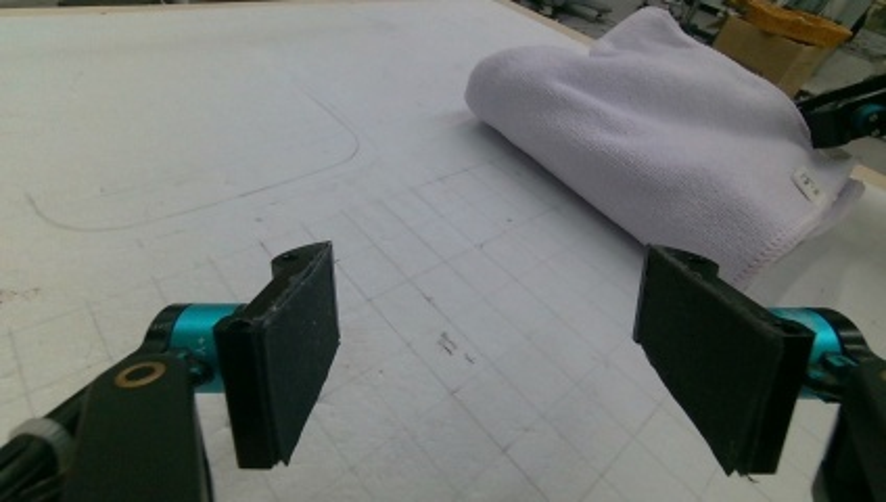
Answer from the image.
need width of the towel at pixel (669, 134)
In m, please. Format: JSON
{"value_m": 0.16}
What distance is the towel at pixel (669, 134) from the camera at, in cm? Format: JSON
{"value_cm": 23}
